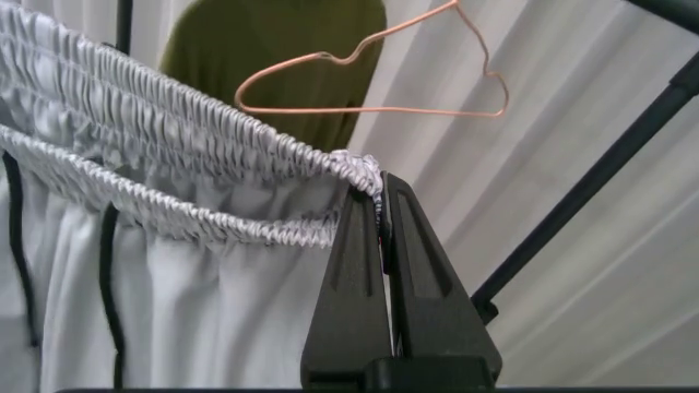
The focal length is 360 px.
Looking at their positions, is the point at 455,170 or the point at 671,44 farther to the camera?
the point at 455,170

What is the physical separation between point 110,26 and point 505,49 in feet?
4.388

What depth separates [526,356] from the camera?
45.96 inches

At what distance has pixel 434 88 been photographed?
96.6cm

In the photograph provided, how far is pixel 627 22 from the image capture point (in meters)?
0.750

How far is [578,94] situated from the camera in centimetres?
84.5

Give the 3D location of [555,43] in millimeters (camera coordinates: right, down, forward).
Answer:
(482, -354, 816)

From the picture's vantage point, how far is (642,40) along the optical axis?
0.758 m

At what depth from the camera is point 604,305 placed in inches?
39.55

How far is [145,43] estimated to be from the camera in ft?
4.286

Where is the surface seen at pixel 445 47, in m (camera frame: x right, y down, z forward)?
(0.253, -0.383, 0.914)

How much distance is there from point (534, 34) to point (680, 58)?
0.956 ft

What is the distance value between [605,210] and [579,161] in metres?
0.156

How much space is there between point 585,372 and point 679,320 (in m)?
0.313

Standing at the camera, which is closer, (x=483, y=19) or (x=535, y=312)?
(x=483, y=19)

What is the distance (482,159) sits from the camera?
982 millimetres

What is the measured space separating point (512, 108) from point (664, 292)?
634 mm

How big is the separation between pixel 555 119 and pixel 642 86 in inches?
7.15

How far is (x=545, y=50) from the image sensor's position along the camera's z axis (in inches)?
32.67

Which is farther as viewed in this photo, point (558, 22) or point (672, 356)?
point (672, 356)

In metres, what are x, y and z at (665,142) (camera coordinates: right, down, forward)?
(0.749, -0.126, 0.825)
